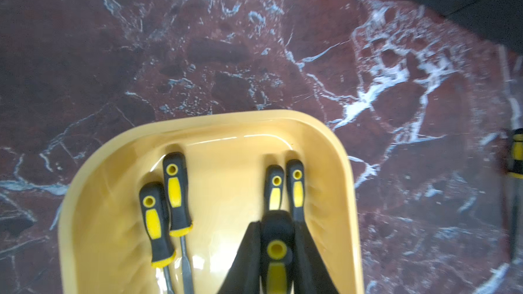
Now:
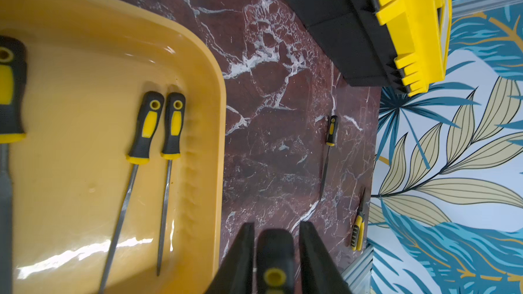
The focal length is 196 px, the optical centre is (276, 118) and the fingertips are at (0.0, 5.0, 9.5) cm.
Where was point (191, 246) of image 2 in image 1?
out of view
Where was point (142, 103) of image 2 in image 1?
[265, 179]
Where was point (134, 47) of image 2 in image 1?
[250, 129]
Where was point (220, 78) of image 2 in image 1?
[336, 144]
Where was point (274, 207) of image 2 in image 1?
[430, 275]
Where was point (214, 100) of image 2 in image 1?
[333, 167]
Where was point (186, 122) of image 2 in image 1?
[307, 189]
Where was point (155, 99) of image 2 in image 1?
[276, 174]
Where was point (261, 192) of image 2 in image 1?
[407, 255]
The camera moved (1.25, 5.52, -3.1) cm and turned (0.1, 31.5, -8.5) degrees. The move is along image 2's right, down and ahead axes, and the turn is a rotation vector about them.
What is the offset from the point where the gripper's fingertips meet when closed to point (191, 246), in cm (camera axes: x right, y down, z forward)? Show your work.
Match in image 1: out of view, so can't triangulate
Estimated depth ≈ 19.5 cm
Right of the camera ≈ -8.5 cm
Down from the camera ≈ 11.9 cm
Offset = (right, down, depth) - fingertips = (-8.5, 11.9, 19.5) - (0.0, 5.0, 9.5) = (-8.5, 6.9, 10.0) cm
If I closed now, would that point be between the fingertips? no
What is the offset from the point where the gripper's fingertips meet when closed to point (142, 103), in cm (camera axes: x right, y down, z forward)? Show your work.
Match in image 1: (265, 179)
Lens distortion: small
With the camera's turn undone = (265, 179) rotated by (-0.1, -31.5, 8.5) degrees = (128, 181)
Parallax in y = 181 - 103 = 78 px
Pixels from centre = 181 - 118 = 63 px
Depth = (focal length · move down - pixels from centre · move ahead) / parallax = (196 · 5.52 - 63 · (-3.1)) / 78 = (1081.92 - (-195.3)) / 78 = 1277.22 / 78 = 16.4 cm
Right of the camera = (x - centre x) · depth / focal length = (142 - 276) · 16.4 / 196 = -11.2 cm
Down from the camera = (y - centre y) · depth / focal length = (103 - 118) · 16.4 / 196 = -1.3 cm
Offset = (right, down, depth) - fingertips = (-11.2, -1.3, 16.4) - (0.0, 5.0, 9.5) = (-11.2, -6.3, 6.9) cm
If I closed now, would that point be between the fingertips? no
